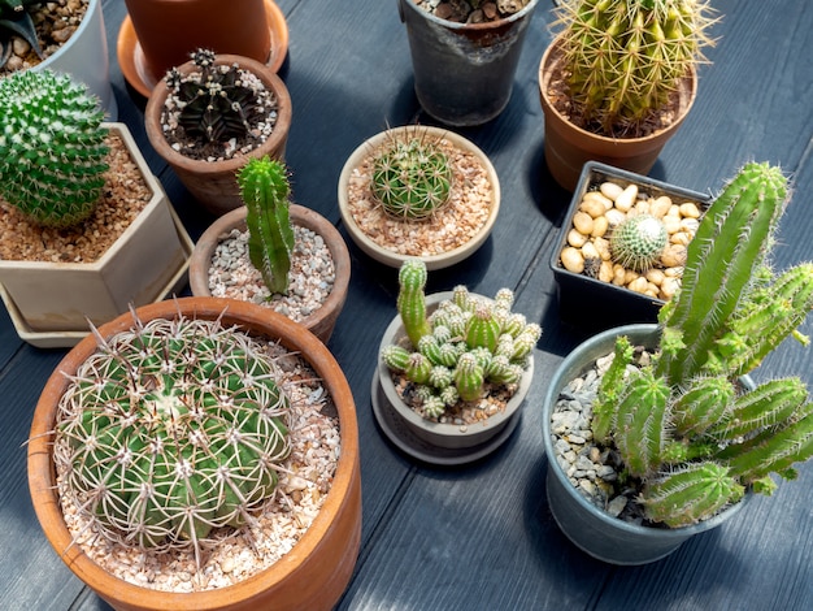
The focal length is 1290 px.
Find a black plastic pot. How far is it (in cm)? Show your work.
Location: (595, 291)
Edge pixels: (588, 329), (631, 172)
Size in the image = sqrt((631 - 588)**2 + (329 - 172)**2) = 163 px
True size ~ 9.0 cm
Distance = focal length * true size / size in the image = 1290 * 9.0 / 163 = 71.2 cm
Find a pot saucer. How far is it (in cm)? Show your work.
Location: (425, 447)
Edge pixels: (375, 419), (492, 451)
Size in the image = sqrt((492 - 375)**2 + (451 - 419)**2) = 121 px
True size ~ 6.6 cm
Distance = focal length * true size / size in the image = 1290 * 6.6 / 121 = 70.4 cm
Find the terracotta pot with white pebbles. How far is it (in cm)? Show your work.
Location: (290, 272)
Edge pixels: (220, 217), (343, 304)
Size in the image = sqrt((343 - 220)**2 + (304 - 217)**2) = 151 px
True size ~ 8.1 cm
Distance = focal length * true size / size in the image = 1290 * 8.1 / 151 = 69.2 cm
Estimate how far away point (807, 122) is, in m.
0.796
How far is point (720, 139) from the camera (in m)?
0.794
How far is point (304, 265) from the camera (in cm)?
70.0
